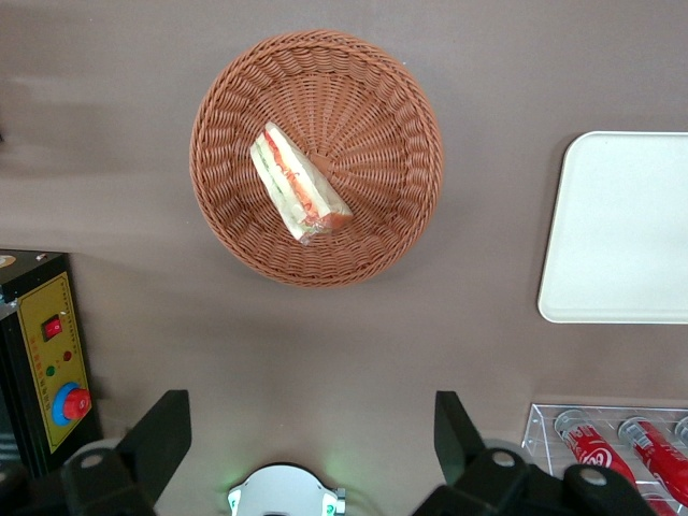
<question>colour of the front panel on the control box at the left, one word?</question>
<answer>Yellow</answer>
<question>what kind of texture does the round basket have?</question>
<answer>woven wicker</answer>
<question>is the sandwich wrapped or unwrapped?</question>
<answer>wrapped in clear film</answer>
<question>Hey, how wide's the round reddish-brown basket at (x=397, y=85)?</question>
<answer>0.29 metres or so.</answer>
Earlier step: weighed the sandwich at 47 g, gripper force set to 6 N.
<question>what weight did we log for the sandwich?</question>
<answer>The sandwich was logged at 47 g.</answer>
